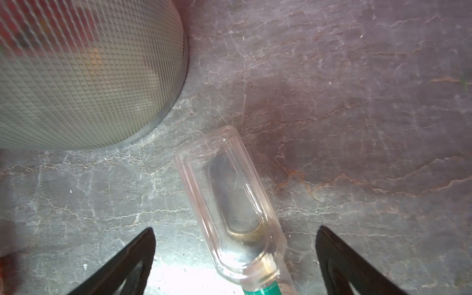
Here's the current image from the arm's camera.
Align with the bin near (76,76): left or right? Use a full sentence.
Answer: To bring the tool in line with the bin near (76,76), nudge it left.
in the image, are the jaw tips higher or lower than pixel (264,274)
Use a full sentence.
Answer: The jaw tips are higher in the image.
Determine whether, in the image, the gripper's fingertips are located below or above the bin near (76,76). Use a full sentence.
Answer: The gripper's fingertips appear below the bin near (76,76) in the image.
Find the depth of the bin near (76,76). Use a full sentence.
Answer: In this image, the depth of the bin near (76,76) is roughly 10.0 cm.
